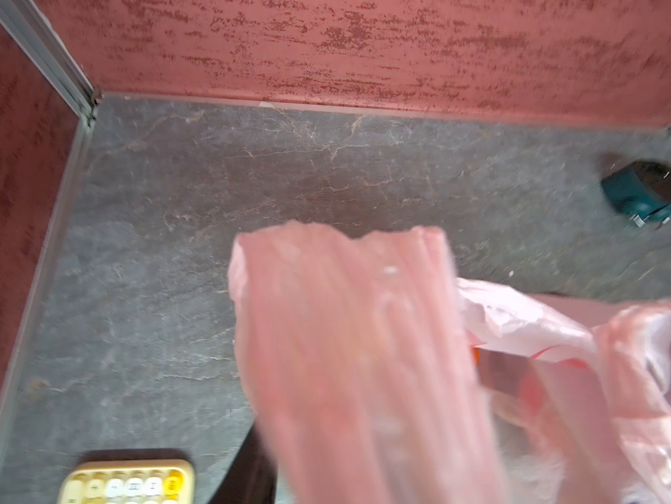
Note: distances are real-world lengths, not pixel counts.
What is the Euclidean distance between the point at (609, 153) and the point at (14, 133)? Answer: Roughly 100 centimeters.
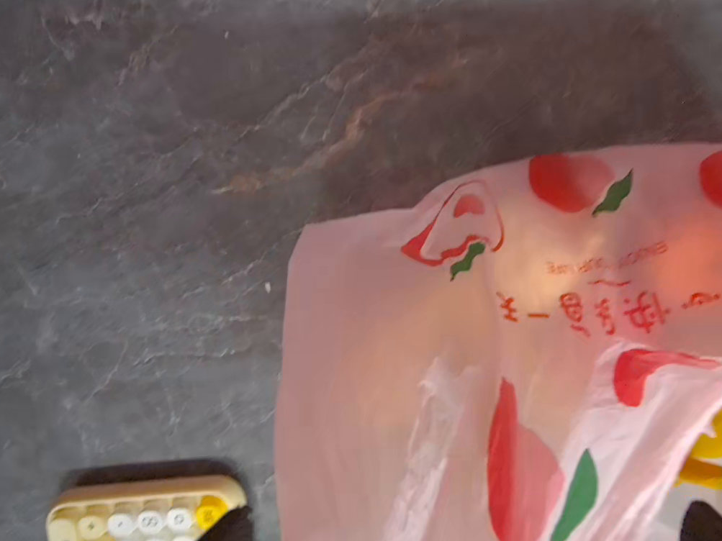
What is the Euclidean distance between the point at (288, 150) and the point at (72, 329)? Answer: Roughly 18 centimeters.
